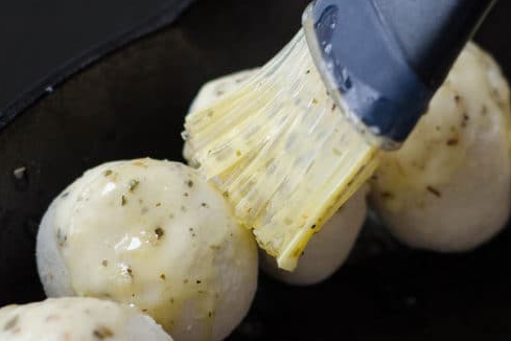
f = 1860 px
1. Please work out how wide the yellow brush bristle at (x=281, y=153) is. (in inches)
roughly 1.6 in
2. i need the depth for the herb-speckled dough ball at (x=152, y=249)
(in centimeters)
35.9 cm, roughly.
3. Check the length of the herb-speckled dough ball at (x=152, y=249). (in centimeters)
I'd say 4.3 cm.
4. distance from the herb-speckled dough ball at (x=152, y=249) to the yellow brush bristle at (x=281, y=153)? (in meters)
It comes to 0.031 m.
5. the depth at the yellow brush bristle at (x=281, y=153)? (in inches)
Looks like 14.3 in.
